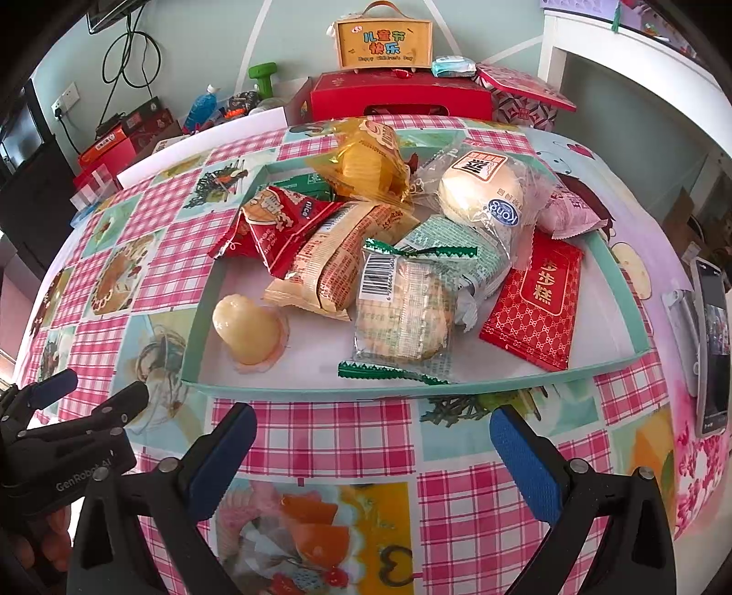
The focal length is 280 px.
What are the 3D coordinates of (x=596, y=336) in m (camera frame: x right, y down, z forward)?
(0.157, 0.009, 0.150)

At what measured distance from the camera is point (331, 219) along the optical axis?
17.5 centimetres

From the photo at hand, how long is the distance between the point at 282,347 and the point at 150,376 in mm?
121

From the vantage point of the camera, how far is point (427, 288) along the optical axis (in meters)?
0.14

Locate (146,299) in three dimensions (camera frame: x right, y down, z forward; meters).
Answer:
(-0.216, -0.023, 0.207)

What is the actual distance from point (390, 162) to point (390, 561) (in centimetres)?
23.6

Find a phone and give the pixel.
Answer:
(711, 343)

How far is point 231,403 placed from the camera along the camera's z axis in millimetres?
159

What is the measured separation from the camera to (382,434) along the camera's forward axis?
0.479ft

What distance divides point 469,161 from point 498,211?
4.1 centimetres

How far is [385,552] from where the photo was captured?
4.41 inches

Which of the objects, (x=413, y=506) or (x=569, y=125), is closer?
(x=413, y=506)

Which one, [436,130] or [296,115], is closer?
[436,130]

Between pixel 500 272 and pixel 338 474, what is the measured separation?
0.494 feet

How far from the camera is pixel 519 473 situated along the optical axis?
0.07 meters

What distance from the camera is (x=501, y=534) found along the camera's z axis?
4.30 inches

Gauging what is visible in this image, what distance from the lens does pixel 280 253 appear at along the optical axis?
16.2cm

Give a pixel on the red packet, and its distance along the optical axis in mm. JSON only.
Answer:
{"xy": [274, 219], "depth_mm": 161}

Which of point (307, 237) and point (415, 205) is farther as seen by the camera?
point (415, 205)
